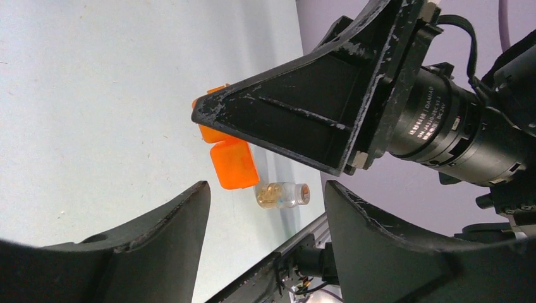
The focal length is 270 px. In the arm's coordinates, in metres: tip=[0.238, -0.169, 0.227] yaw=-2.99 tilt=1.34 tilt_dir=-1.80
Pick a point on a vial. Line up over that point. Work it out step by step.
Vial: at (284, 195)
Going straight down, the gripper lands at: (239, 189)
Offset right in the picture ≈ 0.319 m
Offset up in the picture ≈ 0.033 m (measured parallel to the ground, though from here the point appears below the landing spot)
Picture right, in the arm's axes = (cos(yaw), sin(yaw)) = (cos(-2.99), sin(-2.99)) = (-0.989, -0.151)
Picture up, in the arm's axes = (-sin(yaw), cos(yaw)) = (0.151, -0.989)
Move = offset right · picture right + offset up · picture up = 0.319 · (-0.989, -0.151) + 0.033 · (0.151, -0.989) = (-0.311, -0.081) m
New position = tip + move = (0.238, -0.169) + (-0.311, -0.081) = (-0.073, -0.250) m
Length of the move = √((-0.311)² + (-0.081)²) = 0.321 m
Lined up to begin with (within 0.02 m)? 0.321 ≥ 0.02, so no
